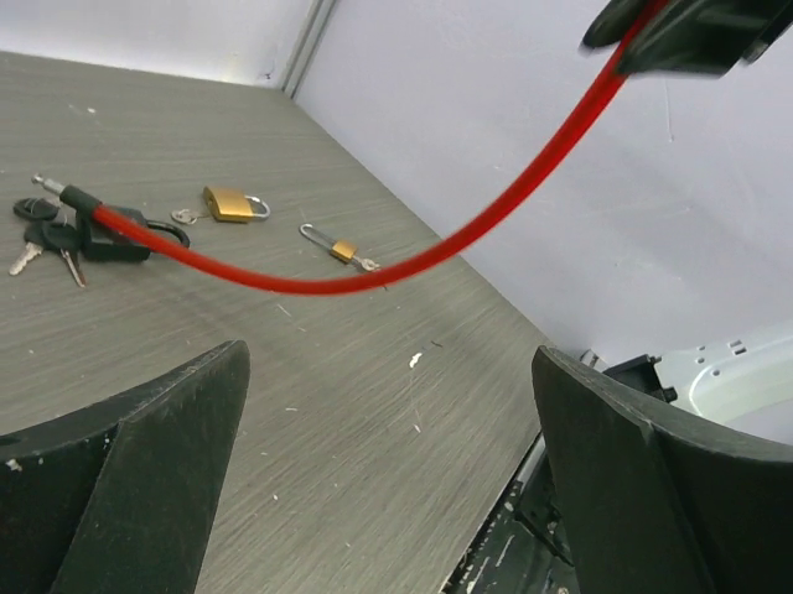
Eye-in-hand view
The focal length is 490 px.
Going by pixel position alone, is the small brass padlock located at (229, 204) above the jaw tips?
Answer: Yes.
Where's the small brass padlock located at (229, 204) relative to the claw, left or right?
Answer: From what I can see, left.
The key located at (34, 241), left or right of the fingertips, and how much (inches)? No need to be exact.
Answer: For the key located at (34, 241): 11 inches left.
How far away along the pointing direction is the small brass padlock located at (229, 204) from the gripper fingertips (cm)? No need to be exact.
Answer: The small brass padlock located at (229, 204): 33 centimeters.
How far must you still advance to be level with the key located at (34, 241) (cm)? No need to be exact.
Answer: Roughly 19 centimeters ahead of the tips.
